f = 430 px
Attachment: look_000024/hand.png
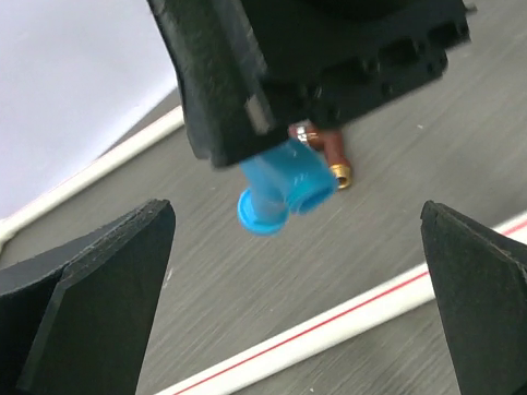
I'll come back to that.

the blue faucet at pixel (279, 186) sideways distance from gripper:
6 mm to the left
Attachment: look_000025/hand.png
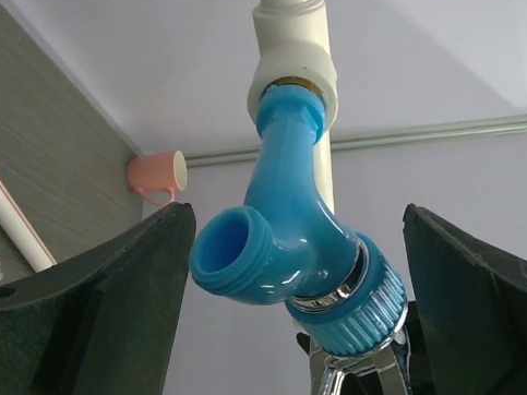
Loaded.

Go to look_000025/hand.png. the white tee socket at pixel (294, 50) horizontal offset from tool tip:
2 mm to the left
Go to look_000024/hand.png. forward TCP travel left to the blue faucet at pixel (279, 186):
8 mm
